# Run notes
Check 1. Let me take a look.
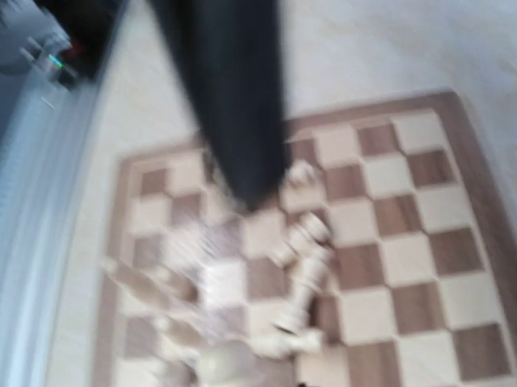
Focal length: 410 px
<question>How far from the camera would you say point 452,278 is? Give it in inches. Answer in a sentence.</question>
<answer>The range from the camera to point 452,278 is 8.9 in.</answer>
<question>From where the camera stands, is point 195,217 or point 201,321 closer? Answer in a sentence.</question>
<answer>Checking point 195,217 against point 201,321, the one with less depth is point 201,321.</answer>
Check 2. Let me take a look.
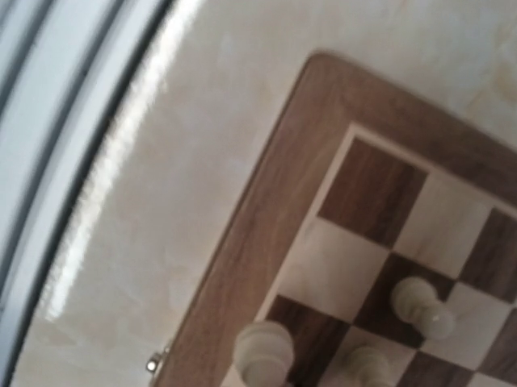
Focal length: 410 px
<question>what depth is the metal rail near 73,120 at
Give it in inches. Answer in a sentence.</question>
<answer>Relative to the camera, the metal rail near 73,120 sits at a depth of 6.2 in.</answer>
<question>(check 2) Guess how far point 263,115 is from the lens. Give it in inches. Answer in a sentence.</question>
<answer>The estimated depth of point 263,115 from the camera is 6.3 in.</answer>
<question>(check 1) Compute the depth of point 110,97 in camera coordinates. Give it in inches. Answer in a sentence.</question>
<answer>From the lens, point 110,97 is about 17.6 in away.</answer>
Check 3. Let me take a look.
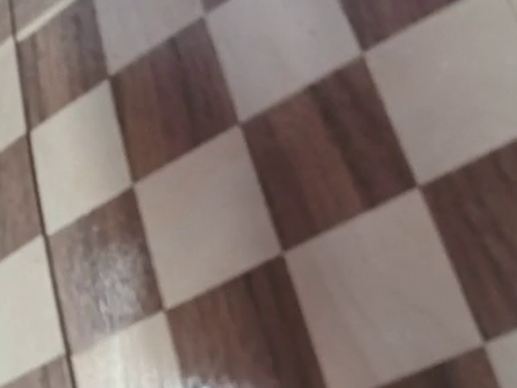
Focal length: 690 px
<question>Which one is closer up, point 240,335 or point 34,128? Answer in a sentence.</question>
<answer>From the camera's viewpoint, the closer of point 240,335 and point 34,128 is point 240,335.</answer>
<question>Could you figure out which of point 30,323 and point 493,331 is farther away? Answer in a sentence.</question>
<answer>Given point 30,323 and point 493,331, the farther one from the lens is point 30,323.</answer>
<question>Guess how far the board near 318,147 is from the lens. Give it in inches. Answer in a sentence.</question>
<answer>From where the picture was taken, the board near 318,147 is about 5.4 in away.</answer>
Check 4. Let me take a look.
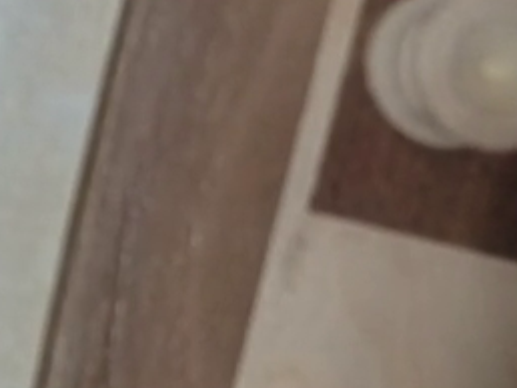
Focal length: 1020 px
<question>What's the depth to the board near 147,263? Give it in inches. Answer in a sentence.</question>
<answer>Relative to the camera, the board near 147,263 sits at a depth of 4.5 in.</answer>
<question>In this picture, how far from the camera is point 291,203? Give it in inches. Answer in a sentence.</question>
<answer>Point 291,203 has a depth from the camera of 4.5 in.</answer>
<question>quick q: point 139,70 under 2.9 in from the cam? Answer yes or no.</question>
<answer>no</answer>
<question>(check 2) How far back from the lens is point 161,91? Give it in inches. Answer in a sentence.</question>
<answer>The distance between the lens and point 161,91 is 6.2 in.</answer>
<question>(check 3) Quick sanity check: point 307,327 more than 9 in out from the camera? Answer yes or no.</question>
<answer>no</answer>
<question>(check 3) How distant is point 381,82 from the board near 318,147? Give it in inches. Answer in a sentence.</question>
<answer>The board near 318,147 and point 381,82 are 0.7 in apart.</answer>
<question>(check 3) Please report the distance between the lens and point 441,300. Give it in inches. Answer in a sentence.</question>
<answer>The camera sees point 441,300 at a depth of 4.6 in.</answer>
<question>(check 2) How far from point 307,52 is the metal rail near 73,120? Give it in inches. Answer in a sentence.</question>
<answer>Going straight from the metal rail near 73,120 to point 307,52 covers 3.8 in.</answer>
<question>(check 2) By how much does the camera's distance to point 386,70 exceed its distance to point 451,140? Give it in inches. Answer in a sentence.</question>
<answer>The camera's distance to point 386,70 is greater than its distance to point 451,140 by 0.8 in.</answer>
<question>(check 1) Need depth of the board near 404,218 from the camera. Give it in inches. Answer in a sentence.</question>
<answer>The distance between the lens and the board near 404,218 is 10.0 in.</answer>
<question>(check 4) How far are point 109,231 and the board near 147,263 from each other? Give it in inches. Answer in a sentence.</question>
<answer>The estimated distance from the board near 147,263 to point 109,231 is 0.2 in.</answer>
